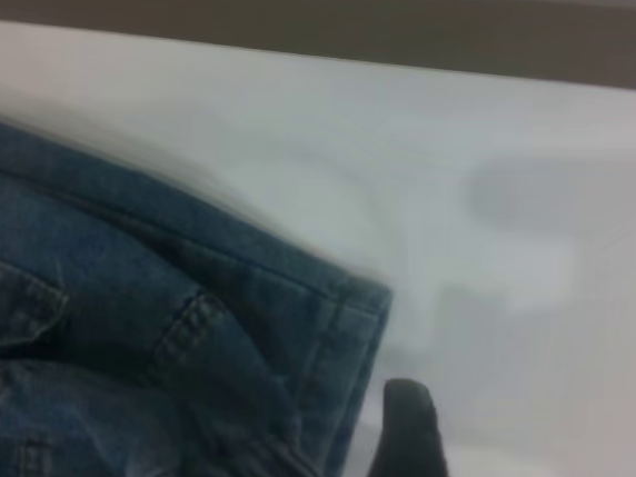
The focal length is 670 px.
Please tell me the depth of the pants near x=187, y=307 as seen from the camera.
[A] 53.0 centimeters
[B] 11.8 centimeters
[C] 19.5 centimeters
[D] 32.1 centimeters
[D]
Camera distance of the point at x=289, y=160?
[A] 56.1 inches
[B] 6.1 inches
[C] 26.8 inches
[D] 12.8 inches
[D]
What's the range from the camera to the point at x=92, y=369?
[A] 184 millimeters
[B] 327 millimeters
[B]
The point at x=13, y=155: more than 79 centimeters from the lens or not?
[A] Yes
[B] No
[B]
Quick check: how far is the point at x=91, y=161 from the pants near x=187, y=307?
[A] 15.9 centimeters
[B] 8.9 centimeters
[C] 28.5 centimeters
[B]
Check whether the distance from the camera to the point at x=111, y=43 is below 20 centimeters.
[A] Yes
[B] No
[B]
